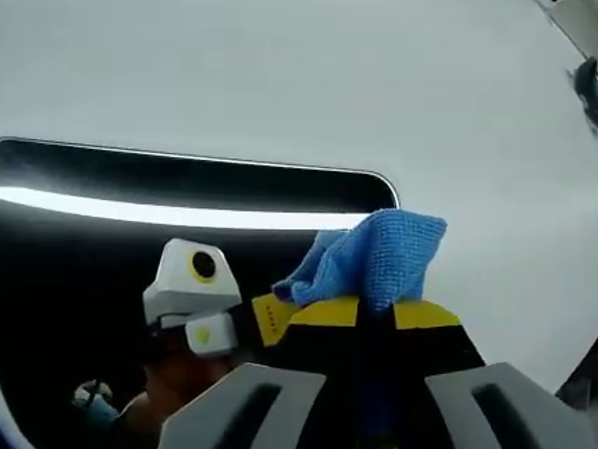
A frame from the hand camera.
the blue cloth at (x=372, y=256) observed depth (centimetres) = 11.5
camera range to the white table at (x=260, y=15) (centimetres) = 14.9
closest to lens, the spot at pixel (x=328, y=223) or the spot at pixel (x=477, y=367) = spot at pixel (x=477, y=367)
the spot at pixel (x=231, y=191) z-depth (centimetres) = 12.7
